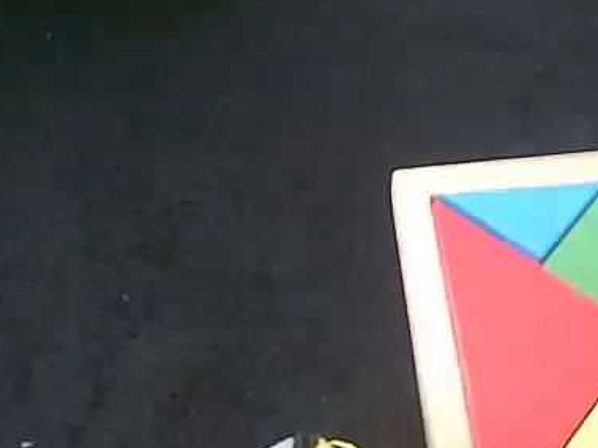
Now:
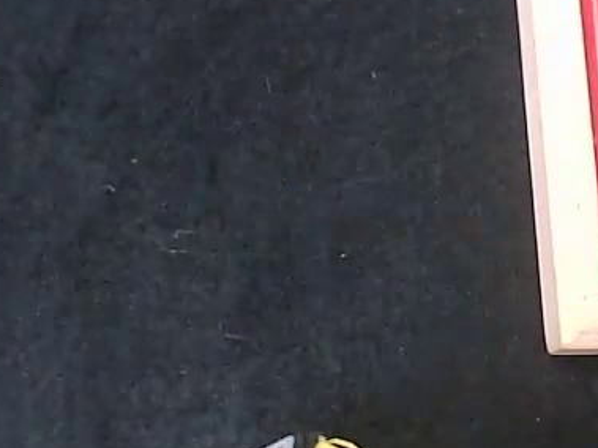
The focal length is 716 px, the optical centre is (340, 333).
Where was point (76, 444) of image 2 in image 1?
out of view
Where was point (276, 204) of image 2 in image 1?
out of view
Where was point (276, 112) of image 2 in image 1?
[252, 438]
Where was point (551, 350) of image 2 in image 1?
out of view
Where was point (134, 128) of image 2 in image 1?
out of view
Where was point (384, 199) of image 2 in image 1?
out of view
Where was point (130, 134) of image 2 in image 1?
out of view
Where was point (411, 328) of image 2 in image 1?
out of view
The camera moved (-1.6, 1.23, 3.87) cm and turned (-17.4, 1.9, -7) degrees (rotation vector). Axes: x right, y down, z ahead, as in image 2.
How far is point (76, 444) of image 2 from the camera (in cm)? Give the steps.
Match in image 1: out of view, so can't triangulate
Depth ≈ 13.8 cm
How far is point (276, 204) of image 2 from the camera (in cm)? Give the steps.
Match in image 1: out of view, so can't triangulate
Depth ≈ 14.4 cm
